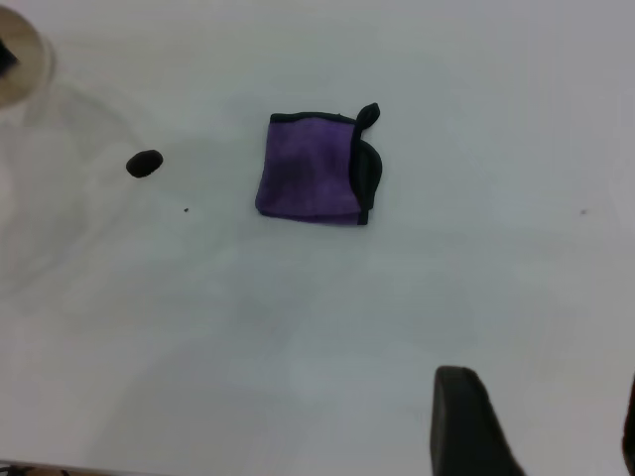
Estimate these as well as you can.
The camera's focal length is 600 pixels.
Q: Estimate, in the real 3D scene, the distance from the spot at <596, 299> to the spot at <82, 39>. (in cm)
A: approx 62.3 cm
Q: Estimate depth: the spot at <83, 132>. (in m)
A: 0.641 m or so.
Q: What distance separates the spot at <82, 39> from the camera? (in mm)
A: Around 722 mm.
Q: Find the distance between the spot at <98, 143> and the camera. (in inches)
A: I'd estimate 24.9 in.
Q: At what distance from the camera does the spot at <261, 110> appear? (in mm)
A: 644 mm or so.
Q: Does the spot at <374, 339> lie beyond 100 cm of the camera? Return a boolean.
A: False
